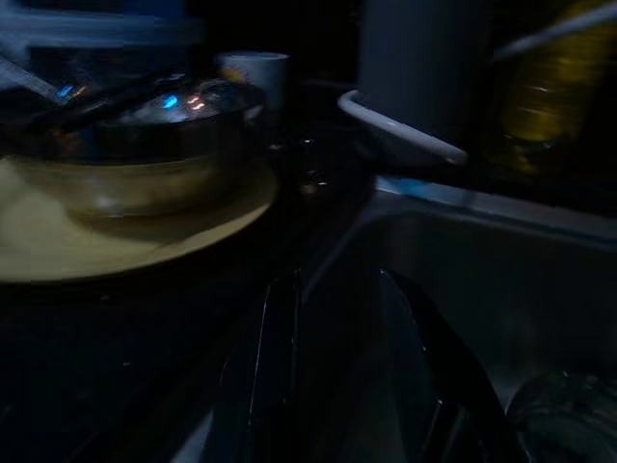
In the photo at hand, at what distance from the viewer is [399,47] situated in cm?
32.9

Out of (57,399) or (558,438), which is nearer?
(57,399)

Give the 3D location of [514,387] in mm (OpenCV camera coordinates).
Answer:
(209, 163, 391)

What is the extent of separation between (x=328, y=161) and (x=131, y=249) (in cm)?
21.7

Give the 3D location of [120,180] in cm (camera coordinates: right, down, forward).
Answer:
(-9.6, -2.3, 20.4)

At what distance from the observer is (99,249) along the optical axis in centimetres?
21.9

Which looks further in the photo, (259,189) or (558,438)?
(558,438)

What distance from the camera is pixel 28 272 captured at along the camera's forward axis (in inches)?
7.36

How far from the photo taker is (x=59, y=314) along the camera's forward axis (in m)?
0.177

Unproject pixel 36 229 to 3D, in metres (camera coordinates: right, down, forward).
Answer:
(-0.163, 0.002, 0.236)

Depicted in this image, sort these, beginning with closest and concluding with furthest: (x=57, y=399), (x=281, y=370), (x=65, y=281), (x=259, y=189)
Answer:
(x=281, y=370), (x=57, y=399), (x=65, y=281), (x=259, y=189)

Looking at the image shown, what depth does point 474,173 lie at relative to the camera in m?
0.375

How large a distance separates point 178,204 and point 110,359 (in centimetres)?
9.8

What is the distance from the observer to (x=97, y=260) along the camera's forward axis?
0.202 meters

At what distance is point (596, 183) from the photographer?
14.04 inches

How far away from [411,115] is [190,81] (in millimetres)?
189

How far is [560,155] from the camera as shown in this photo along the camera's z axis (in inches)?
14.75

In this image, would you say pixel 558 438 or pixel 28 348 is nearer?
pixel 28 348

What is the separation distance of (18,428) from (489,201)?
0.368 m

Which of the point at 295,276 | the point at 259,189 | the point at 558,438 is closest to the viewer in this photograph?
the point at 295,276

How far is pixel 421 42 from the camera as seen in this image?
0.321m

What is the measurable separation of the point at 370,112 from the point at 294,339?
0.294m

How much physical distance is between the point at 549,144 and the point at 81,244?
402 millimetres
